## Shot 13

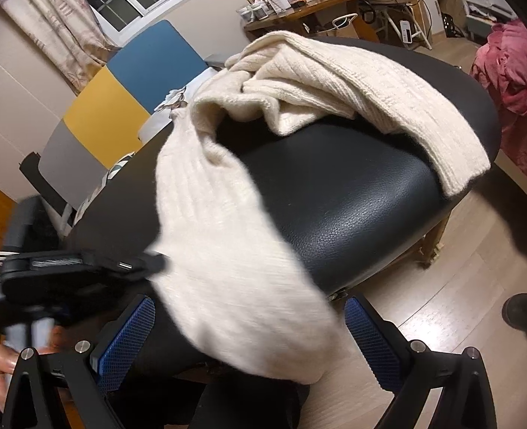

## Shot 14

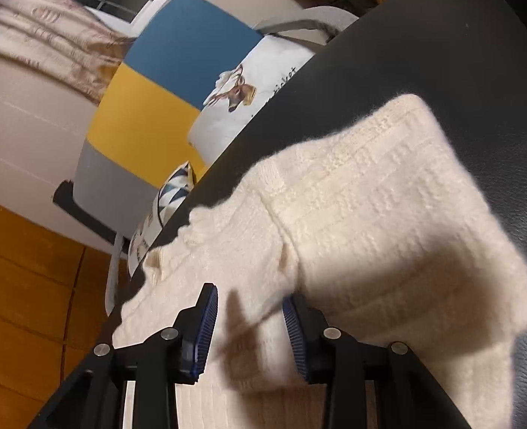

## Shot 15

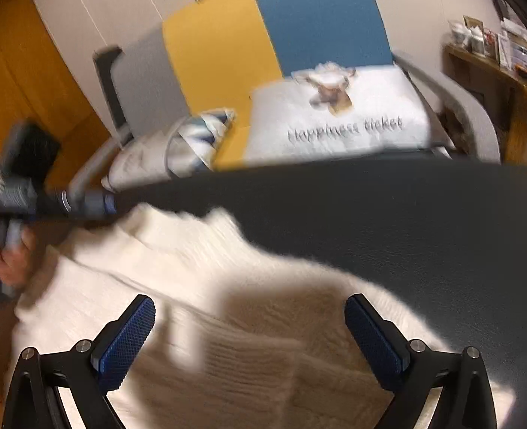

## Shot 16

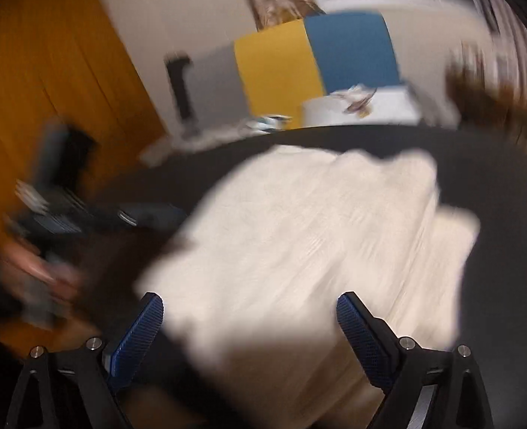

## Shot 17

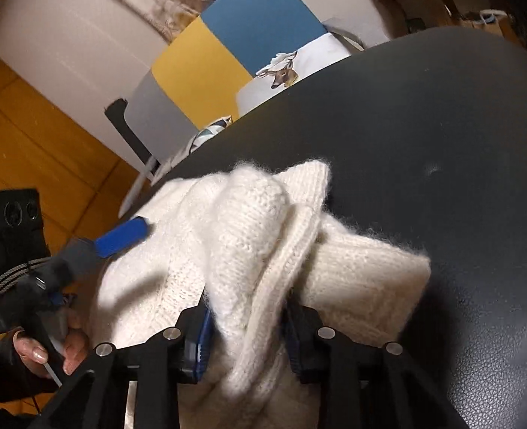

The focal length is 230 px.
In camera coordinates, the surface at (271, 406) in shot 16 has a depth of 10.5 cm.
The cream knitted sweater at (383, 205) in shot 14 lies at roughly 10.2 cm from the camera.
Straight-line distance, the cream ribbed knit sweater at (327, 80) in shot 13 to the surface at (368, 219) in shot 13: 14.3 cm.
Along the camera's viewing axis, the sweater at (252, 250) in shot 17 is 9.8 cm out.
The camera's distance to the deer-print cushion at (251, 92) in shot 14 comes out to 56.3 cm.
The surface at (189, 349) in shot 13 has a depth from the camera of 17.5 cm.
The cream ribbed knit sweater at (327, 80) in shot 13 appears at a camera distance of 20.1 cm.
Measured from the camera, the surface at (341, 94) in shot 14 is 18.1 cm away.
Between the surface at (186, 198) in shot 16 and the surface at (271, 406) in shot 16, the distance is 25.8 cm.
